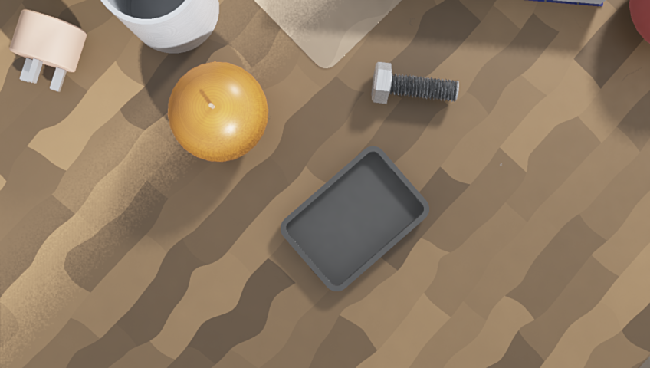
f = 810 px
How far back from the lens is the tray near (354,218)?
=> 580mm
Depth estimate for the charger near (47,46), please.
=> 541mm
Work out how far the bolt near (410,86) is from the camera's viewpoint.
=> 566mm
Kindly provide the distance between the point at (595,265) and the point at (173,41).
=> 337mm
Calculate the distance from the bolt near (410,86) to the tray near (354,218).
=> 102mm
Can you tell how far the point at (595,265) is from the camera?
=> 585mm
